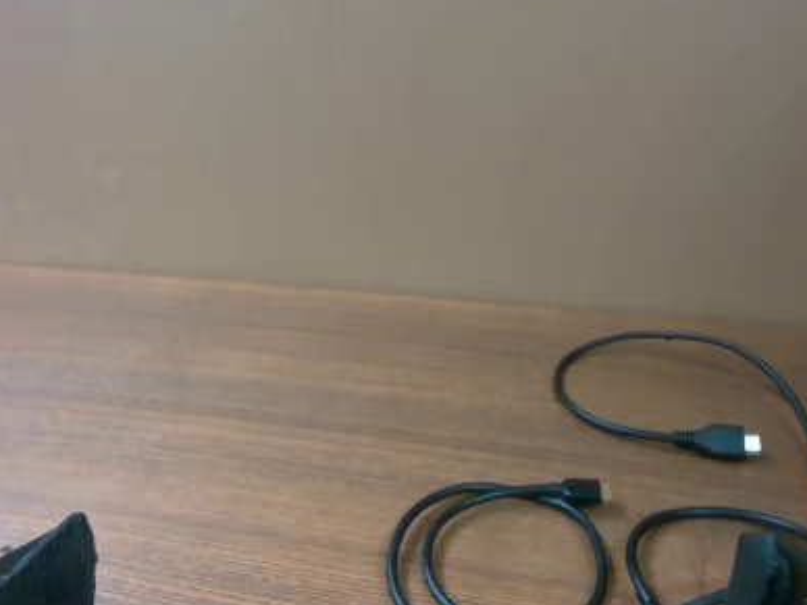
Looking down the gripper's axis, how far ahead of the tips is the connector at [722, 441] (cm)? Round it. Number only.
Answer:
27
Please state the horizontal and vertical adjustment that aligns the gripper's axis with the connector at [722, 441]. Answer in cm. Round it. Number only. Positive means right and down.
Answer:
(18, 17)
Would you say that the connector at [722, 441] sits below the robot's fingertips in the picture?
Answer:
no
